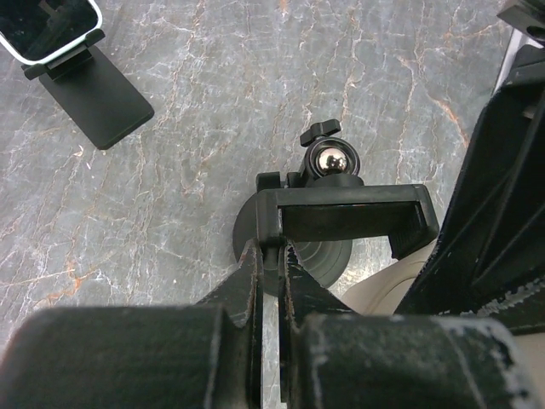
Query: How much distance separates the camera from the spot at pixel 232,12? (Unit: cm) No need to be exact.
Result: Around 40 centimeters.
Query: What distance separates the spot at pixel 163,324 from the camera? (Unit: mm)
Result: It's about 33 millimeters away.
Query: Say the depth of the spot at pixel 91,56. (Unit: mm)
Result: 361 millimeters.
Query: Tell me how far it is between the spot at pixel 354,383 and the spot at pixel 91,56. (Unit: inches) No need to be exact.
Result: About 17 inches, straight-line.
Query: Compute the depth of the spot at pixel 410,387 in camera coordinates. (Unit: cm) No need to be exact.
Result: The spot at pixel 410,387 sits about 3 centimeters away.
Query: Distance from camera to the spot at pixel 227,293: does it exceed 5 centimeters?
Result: Yes
